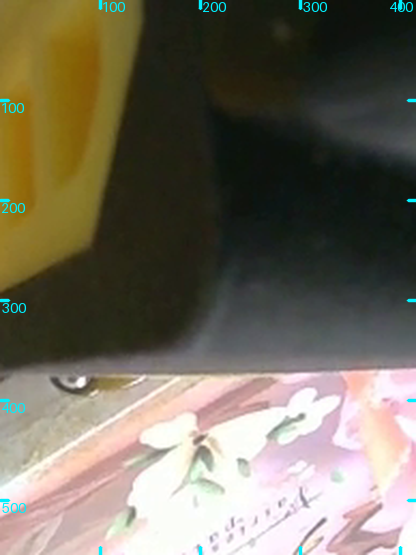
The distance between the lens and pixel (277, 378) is 12.8 cm.
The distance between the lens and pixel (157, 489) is 13.1 cm.
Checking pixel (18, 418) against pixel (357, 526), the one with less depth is pixel (18, 418).
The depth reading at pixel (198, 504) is 14.1 cm.
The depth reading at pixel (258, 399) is 12.9 cm.
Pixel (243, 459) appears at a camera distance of 13.8 cm.
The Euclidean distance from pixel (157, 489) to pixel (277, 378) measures 2.5 cm.
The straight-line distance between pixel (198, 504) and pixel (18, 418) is 3.8 cm.
